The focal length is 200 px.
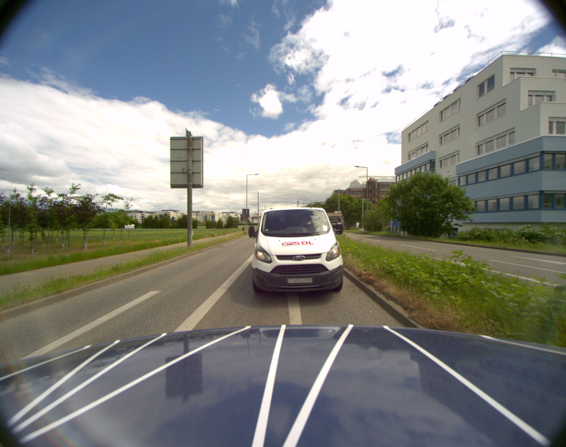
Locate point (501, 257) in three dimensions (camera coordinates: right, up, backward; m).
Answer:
(9.95, -1.43, -9.11)

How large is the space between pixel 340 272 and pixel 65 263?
15.2m

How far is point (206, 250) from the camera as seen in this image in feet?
39.9

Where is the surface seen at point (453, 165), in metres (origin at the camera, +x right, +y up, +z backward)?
(24.68, 8.72, -28.94)

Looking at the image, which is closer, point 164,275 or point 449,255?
point 164,275

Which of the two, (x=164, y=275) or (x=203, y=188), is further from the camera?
(x=203, y=188)

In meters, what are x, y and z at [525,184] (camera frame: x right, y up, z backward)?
(23.89, 4.10, -19.68)

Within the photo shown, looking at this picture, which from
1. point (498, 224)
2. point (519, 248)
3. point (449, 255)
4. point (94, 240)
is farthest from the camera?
point (94, 240)

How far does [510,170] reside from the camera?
69.2ft

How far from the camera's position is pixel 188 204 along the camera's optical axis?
12.9 metres

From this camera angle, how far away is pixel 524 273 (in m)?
6.29

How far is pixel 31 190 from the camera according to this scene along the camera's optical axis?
19619mm

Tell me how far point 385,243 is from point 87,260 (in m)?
20.4

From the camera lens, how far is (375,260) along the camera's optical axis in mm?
6133

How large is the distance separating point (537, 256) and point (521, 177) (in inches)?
697

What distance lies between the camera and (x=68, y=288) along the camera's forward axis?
492cm

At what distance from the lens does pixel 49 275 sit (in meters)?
8.96

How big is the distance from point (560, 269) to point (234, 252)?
13195 mm

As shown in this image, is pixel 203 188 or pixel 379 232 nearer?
pixel 203 188

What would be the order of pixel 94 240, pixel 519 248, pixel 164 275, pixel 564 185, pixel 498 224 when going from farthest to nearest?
1. pixel 94 240
2. pixel 498 224
3. pixel 564 185
4. pixel 519 248
5. pixel 164 275

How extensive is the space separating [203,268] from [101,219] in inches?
742

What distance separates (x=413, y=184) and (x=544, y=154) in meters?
12.1

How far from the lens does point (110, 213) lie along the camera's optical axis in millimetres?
19800
